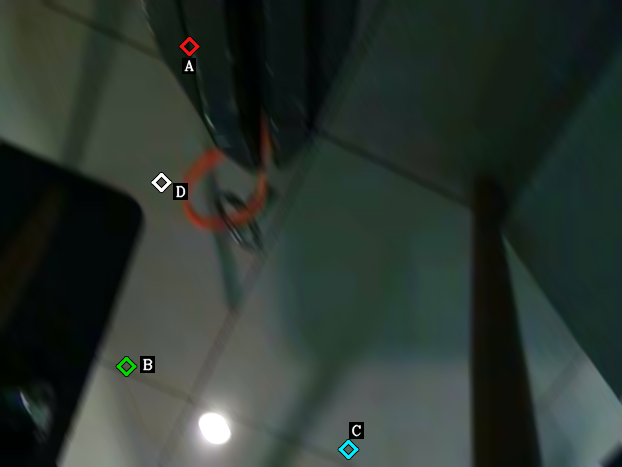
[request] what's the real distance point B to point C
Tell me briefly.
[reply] Roughly 46.2cm in a straight line.
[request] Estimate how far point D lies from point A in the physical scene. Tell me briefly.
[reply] Around 73.6cm, point to point.
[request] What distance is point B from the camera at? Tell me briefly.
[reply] Approximately 93.3cm.
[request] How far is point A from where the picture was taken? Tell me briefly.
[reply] It's roughly 7.4cm from the lens.
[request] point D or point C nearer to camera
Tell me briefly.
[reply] Point D, it seems.
